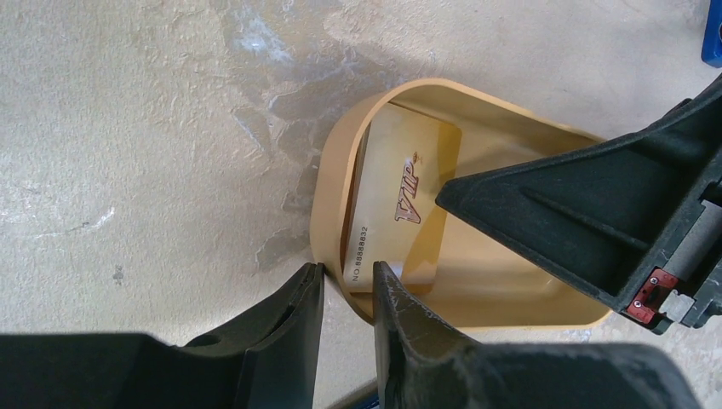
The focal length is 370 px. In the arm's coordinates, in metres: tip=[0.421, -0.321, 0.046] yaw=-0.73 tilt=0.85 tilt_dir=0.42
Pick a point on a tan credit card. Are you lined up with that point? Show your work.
Tan credit card: at (407, 164)
Where the gripper would land if it went straight down: (347, 269)
Offset right in the picture ≈ 0.039 m
Offset up in the picture ≈ 0.045 m
Picture right, in the arm's axes = (cos(yaw), sin(yaw)) = (cos(-0.73), sin(-0.73)) = (0.745, -0.667)
Picture up, in the arm's axes = (-sin(yaw), cos(yaw)) = (0.667, 0.745)
Move = offset right × picture right + offset up × picture up = 0.039 × (0.745, -0.667) + 0.045 × (0.667, 0.745) = (0.059, 0.008) m
New position = tip + move = (0.421, -0.321) + (0.059, 0.008) = (0.480, -0.313) m
Length of the move = √(0.059² + 0.008²) = 0.060 m
Lined up (within 0.02 m)? 0.060 ≥ 0.02, so no
